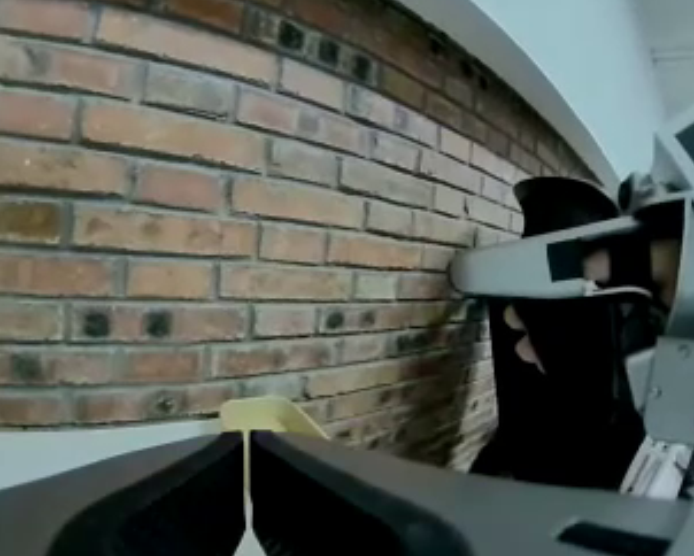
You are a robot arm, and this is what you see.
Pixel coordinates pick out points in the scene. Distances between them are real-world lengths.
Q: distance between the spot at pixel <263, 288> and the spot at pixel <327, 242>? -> Approx. 0.127 meters
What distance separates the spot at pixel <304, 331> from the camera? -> Approx. 0.545 meters
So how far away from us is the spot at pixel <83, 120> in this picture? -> Approx. 0.278 meters
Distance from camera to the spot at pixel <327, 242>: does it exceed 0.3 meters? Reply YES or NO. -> YES
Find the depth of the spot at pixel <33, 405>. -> Approx. 0.293 meters
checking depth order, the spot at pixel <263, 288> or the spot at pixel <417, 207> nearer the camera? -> The spot at pixel <263, 288>
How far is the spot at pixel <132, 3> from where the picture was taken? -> Approx. 0.279 meters
